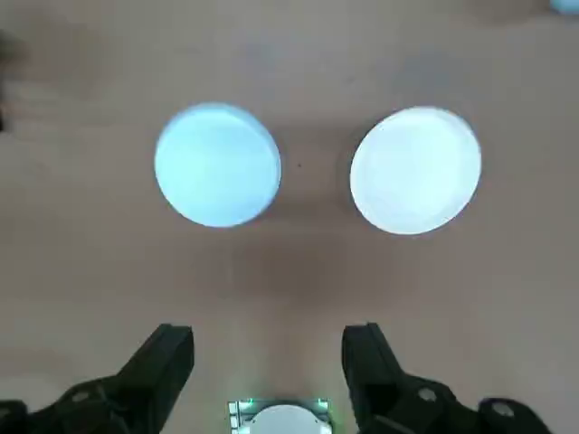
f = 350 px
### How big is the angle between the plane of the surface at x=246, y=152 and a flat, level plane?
approximately 24°

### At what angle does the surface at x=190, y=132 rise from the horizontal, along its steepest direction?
approximately 2°

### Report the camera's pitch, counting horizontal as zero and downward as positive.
approximately 68°

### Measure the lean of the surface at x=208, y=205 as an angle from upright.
approximately 68°

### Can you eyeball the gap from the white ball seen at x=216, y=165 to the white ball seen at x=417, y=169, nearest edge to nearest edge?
approximately 9.7 cm

